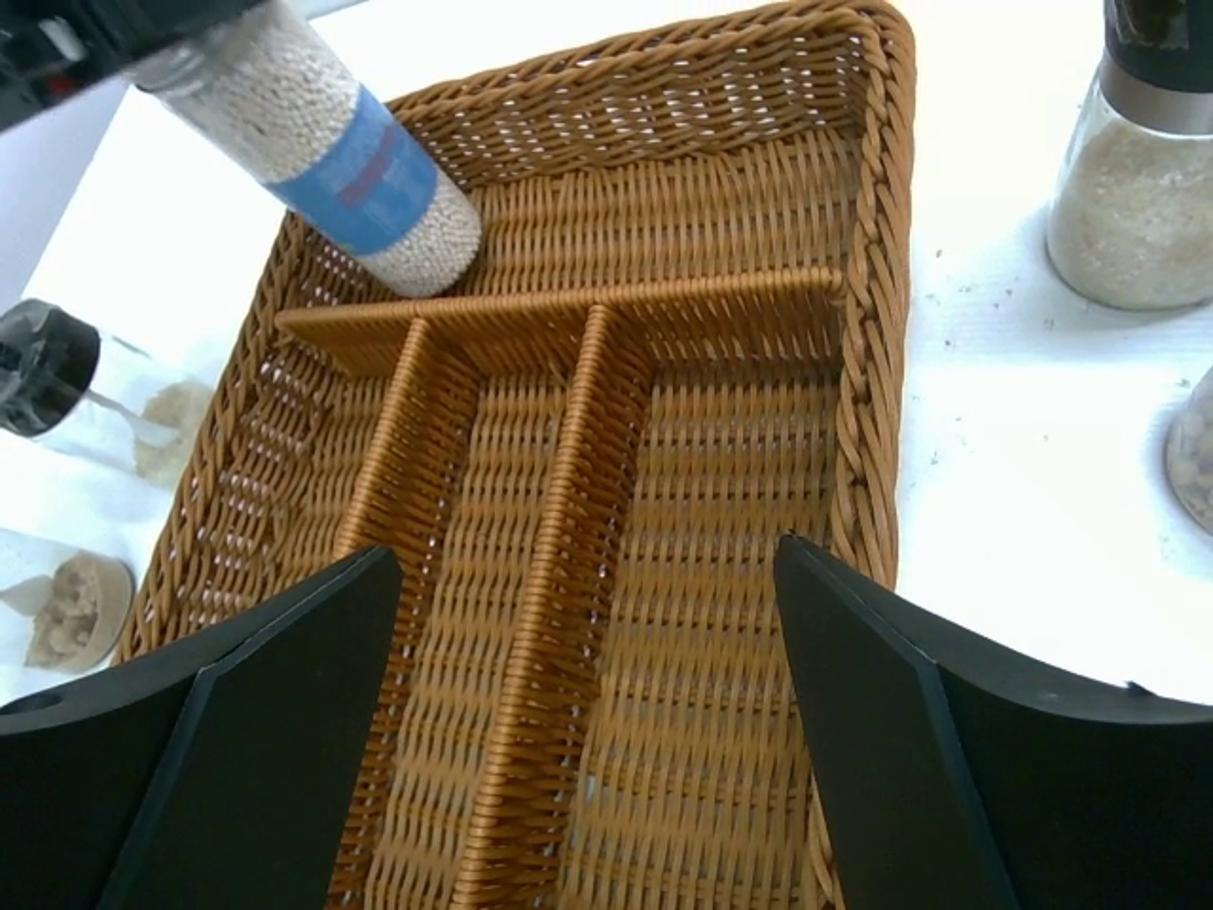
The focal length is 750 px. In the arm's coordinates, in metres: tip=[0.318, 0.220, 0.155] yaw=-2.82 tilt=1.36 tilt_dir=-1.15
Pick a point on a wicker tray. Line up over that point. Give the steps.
Wicker tray: pixel (582, 440)
Going straight down, the gripper lands at: (751, 671)
Gap right in the picture ≈ -0.038 m
Gap up in the picture ≈ 0.072 m
Picture right, in the arm's axes = (cos(yaw), sin(yaw)) = (cos(-2.82), sin(-2.82)) = (-0.949, -0.316)
Picture up, in the arm's axes = (-sin(yaw), cos(yaw)) = (0.316, -0.949)
Move = gap right × picture right + gap up × picture up = -0.038 × (-0.949, -0.316) + 0.072 × (0.316, -0.949) = (0.059, -0.056) m
Target = tip + move = (0.318, 0.220) + (0.059, -0.056) = (0.377, 0.164) m
Length of the move = √(0.059² + (-0.056)²) = 0.081 m
Lined up before the move (within 0.02 m)? 0.081 ≥ 0.02, so no
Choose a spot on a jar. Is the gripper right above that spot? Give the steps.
Jar: pixel (82, 393)
Going straight down, the gripper lands at: (751, 671)
Gap right in the picture ≈ -0.280 m
Gap up in the picture ≈ 0.135 m
Picture right, in the arm's axes = (cos(yaw), sin(yaw)) = (cos(-2.82), sin(-2.82)) = (-0.949, -0.316)
Picture up, in the arm's axes = (-sin(yaw), cos(yaw)) = (0.316, -0.949)
Move = gap right × picture right + gap up × picture up = -0.280 × (-0.949, -0.316) + 0.135 × (0.316, -0.949) = (0.308, -0.040) m
Target = tip + move = (0.318, 0.220) + (0.308, -0.040) = (0.626, 0.180) m
Length of the move = √(0.308² + (-0.040)²) = 0.311 m
Lined up (within 0.02 m)? 0.311 ≥ 0.02, so no
